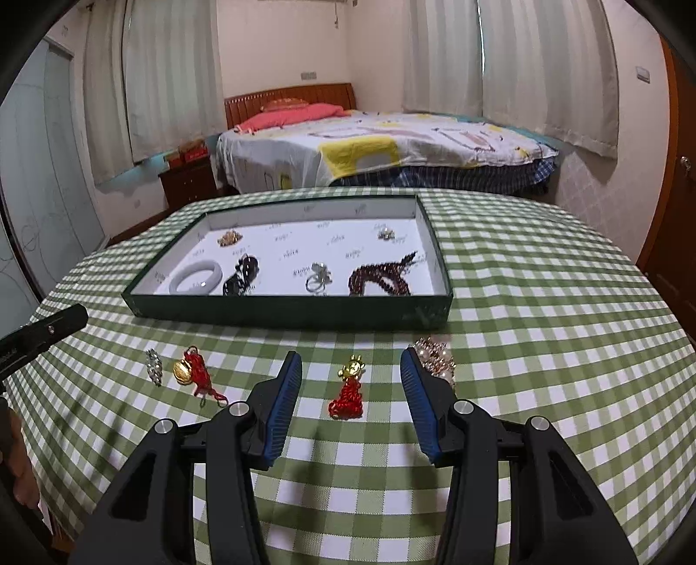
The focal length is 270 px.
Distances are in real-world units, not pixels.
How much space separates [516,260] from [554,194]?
150.0cm

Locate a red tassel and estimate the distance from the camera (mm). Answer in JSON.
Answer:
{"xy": [348, 391], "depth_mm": 155}

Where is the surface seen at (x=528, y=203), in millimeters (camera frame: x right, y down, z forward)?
(369, -185, 448)

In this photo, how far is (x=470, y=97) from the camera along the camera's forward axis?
129.0cm

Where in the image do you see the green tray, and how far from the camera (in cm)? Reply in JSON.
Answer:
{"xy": [283, 311], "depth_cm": 19.7}

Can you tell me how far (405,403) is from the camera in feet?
0.506

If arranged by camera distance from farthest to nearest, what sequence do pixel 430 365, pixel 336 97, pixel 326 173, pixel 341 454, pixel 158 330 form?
pixel 336 97 → pixel 326 173 → pixel 158 330 → pixel 430 365 → pixel 341 454

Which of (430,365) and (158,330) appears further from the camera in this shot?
(158,330)

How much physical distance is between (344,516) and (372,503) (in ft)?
0.054

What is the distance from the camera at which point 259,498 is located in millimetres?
109

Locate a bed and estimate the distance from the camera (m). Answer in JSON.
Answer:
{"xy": [391, 144], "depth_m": 0.602}

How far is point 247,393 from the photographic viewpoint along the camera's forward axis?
16.6cm

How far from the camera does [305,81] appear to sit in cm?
209.0

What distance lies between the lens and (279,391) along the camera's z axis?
88 millimetres

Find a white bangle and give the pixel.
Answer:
[195, 276]

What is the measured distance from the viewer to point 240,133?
1.730m

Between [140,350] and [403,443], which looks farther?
[140,350]

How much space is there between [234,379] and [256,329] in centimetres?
5.1

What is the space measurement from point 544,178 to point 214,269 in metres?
1.489

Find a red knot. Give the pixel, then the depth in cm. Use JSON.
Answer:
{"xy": [193, 373], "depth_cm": 16.9}

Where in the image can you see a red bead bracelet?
[383, 276]

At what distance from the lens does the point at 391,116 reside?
5.233ft

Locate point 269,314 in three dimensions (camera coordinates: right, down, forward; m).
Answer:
(-0.065, 0.018, 0.202)
